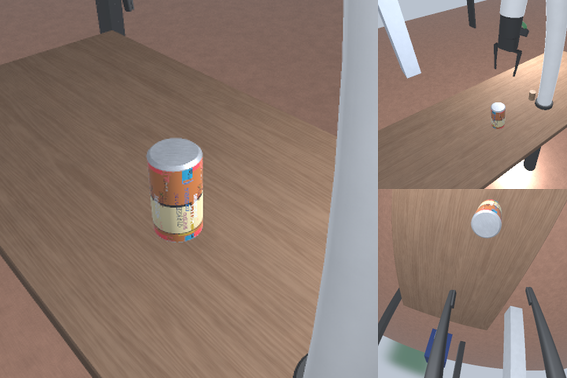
Is the can at pixel 487,219 nearer to the point the photo was taken from than the surface at 450,281?

Yes

Is the surface at 534,193 nearer to the point the photo was taken from than the surface at 457,256?

Yes

Is the surface at 525,375 nearer to the point the photo was taken from than the surface at 473,266?

No

Is the surface at 547,305 nearer to the point the photo was taken from than the surface at 499,193?

No

How far is it from the surface at 525,375 over to the can at pixel 487,219?

54.4 inches

